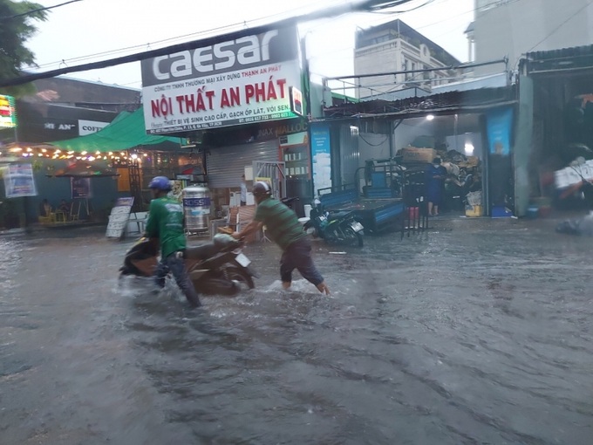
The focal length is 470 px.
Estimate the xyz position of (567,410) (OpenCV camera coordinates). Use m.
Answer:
(1.81, 1.26, 3.16)

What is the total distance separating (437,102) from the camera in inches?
548

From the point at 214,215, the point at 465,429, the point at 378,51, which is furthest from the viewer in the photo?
the point at 378,51

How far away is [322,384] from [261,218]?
2906 mm

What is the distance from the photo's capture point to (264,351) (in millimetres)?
4422

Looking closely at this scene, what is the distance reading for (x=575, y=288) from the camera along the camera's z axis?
20.8 ft

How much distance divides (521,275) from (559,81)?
1100cm

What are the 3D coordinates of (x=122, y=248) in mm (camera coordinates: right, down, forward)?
(-4801, 710, 13039)

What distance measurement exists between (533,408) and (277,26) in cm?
597

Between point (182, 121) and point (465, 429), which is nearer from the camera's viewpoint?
point (465, 429)

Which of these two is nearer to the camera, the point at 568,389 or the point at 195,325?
the point at 568,389

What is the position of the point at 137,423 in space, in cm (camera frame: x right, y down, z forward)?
(-106, 134, 315)

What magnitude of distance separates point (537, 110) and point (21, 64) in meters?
15.9

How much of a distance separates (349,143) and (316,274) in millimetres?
10646

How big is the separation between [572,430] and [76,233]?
61.0 ft

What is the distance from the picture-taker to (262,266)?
29.8ft

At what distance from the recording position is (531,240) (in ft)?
34.2

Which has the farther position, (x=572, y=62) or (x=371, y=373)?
(x=572, y=62)

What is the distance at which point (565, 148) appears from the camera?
49.0ft

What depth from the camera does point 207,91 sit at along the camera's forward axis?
15188 millimetres

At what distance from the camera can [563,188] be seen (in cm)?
1410

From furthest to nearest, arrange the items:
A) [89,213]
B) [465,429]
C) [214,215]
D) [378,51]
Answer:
1. [378,51]
2. [89,213]
3. [214,215]
4. [465,429]

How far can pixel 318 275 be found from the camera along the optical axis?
6215 millimetres
